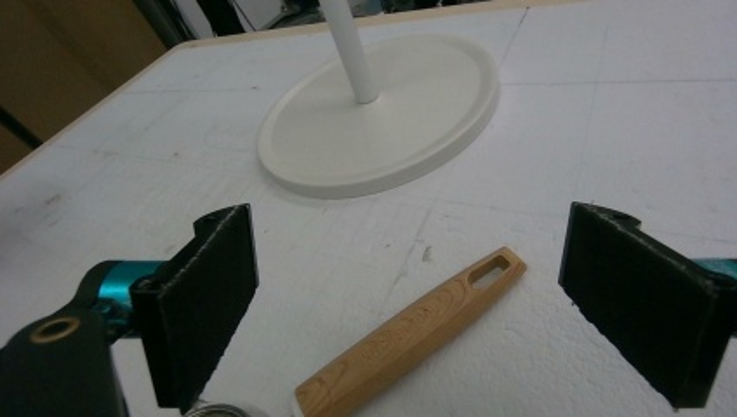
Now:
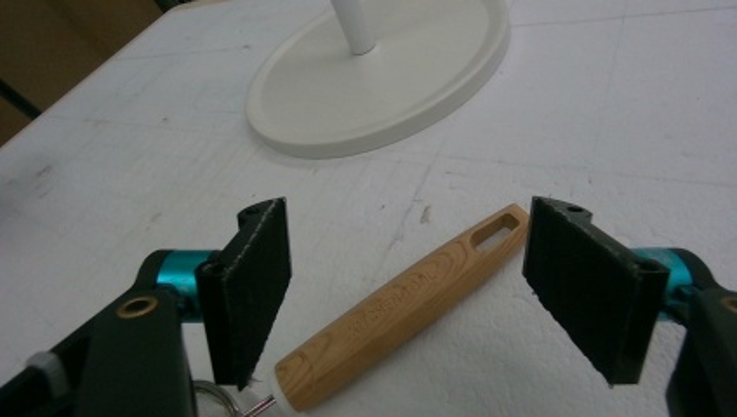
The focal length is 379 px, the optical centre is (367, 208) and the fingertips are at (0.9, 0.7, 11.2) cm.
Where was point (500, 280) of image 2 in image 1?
[493, 314]
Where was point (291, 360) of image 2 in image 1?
[310, 385]
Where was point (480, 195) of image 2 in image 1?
[475, 237]
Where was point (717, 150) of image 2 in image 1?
[674, 204]
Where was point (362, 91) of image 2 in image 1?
[367, 137]
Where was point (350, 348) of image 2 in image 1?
[363, 374]
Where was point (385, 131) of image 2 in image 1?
[389, 176]
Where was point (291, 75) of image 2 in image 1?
[300, 119]
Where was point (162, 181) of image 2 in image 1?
[175, 214]
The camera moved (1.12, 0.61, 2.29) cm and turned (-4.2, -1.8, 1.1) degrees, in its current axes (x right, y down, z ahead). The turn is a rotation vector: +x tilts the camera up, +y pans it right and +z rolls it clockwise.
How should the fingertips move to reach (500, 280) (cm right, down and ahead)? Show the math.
Match in image 1: (493, 314)
Lens distortion: small
Without the rotation = (493, 314) rotated by (4.2, 1.8, -1.1) degrees = (506, 283)
Shift in x = 506 - 500 = 6 px, too small to triangulate
Depth by eye ≈ 15.3 cm
Right of the camera = (x - centre x) * depth / focal length = (500 - 367) * 15.3 / 379 = 5.4 cm
Down from the camera = (y - centre y) * depth / focal length = (280 - 208) * 15.3 / 379 = 2.9 cm
Offset = (right, down, depth) - fingertips = (5.4, 2.9, 15.3) - (0.9, 0.7, 11.2) = (4.5, 2.2, 4.1) cm
Between the fingers? no
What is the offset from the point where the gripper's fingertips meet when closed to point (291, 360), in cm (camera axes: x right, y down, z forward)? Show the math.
Match in image 1: (310, 385)
Lens distortion: small
Without the rotation = (310, 385) rotated by (4.2, 1.8, -1.1) degrees = (327, 352)
Shift in x = 327 - 291 = 36 px
Pixels from centre = 327 - 367 = -40 px
Depth = (focal length * move right - pixels from centre * move ahead) / shift = (379 * 1.12 - (-40) * 2.29) / 36 = (424.48 - (-91.6)) / 36 = 516.08 / 36 = 14.3 cm
Right of the camera = (x - centre x) * depth / focal length = (291 - 367) * 14.3 / 379 = -2.9 cm
Down from the camera = (y - centre y) * depth / focal length = (360 - 208) * 14.3 / 379 = 5.7 cm
Offset = (right, down, depth) - fingertips = (-2.9, 5.7, 14.3) - (0.9, 0.7, 11.2) = (-3.8, 5.0, 3.1) cm
Between the fingers? no
